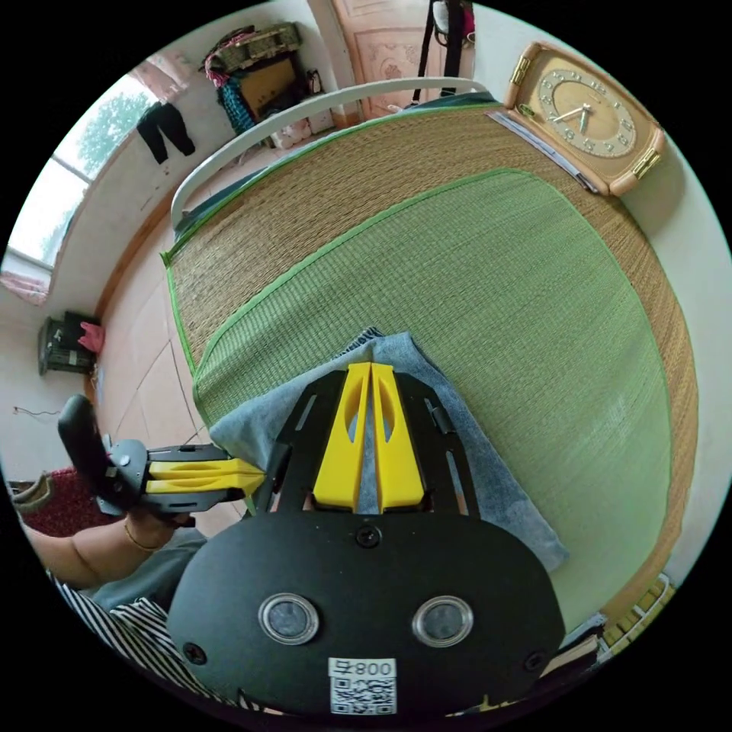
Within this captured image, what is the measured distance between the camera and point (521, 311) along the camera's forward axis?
214 mm

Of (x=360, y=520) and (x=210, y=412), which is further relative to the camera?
(x=210, y=412)

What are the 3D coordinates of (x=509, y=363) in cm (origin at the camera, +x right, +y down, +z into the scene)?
(16.0, -1.1, 21.3)

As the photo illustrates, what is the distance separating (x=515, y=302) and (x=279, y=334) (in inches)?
11.39

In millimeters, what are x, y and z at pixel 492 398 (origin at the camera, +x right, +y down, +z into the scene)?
(137, 28, 213)

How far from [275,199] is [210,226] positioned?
14.7 cm

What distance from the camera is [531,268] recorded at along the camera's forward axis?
214 mm

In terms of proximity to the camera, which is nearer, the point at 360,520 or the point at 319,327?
the point at 360,520

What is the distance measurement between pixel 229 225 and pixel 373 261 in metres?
0.28

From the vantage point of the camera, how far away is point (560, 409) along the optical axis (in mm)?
199

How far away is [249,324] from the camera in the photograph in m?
0.25

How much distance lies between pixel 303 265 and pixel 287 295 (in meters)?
0.04

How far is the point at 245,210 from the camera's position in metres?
0.28

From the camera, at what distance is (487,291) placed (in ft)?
0.73

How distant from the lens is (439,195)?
23.7 cm

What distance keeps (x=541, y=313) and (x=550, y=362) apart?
0.06m

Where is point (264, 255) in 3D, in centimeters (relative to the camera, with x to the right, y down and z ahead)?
(-15.0, -16.9, 26.1)

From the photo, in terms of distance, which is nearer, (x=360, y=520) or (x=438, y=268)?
(x=360, y=520)

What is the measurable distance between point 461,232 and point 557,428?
0.912 feet

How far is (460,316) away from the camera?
0.737 feet

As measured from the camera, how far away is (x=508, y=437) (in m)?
0.21
